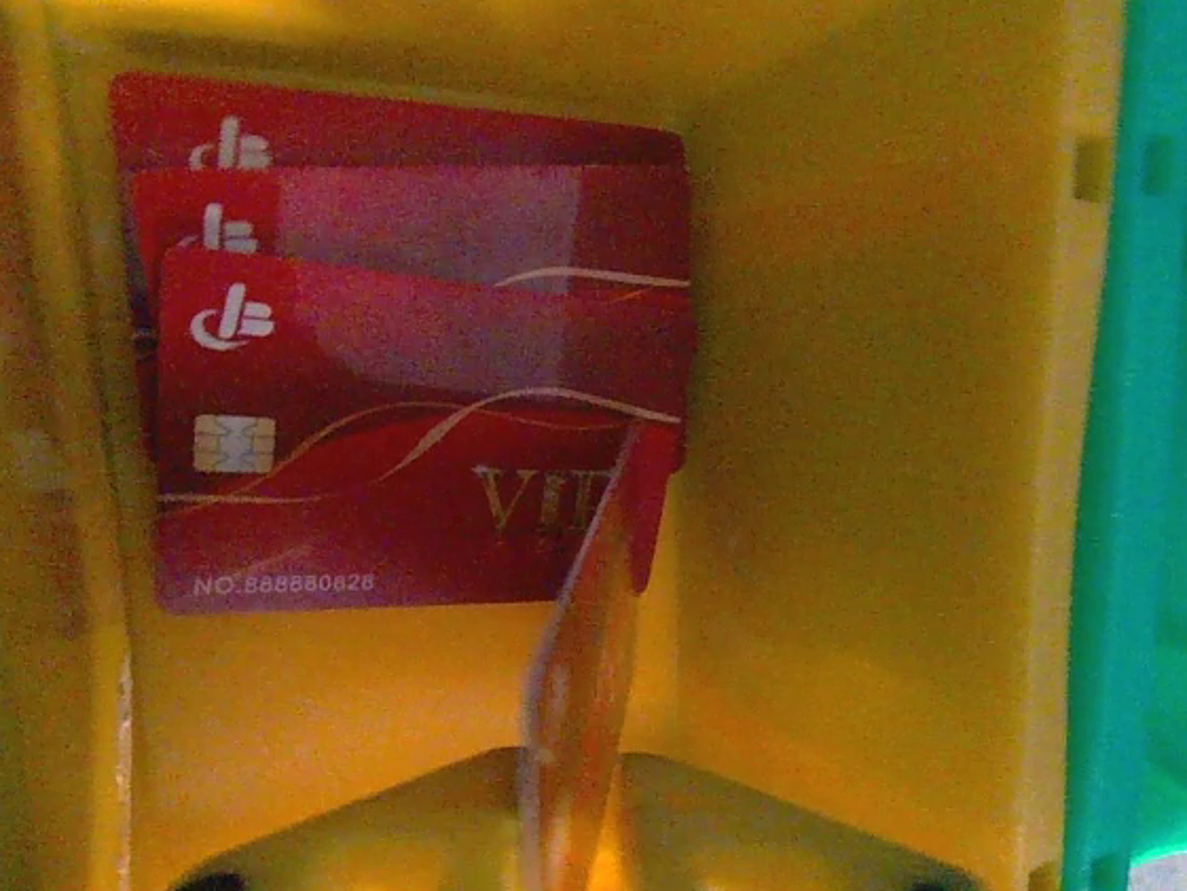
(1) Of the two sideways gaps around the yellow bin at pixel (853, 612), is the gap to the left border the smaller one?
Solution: no
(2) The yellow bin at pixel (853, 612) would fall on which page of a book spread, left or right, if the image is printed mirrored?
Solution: left
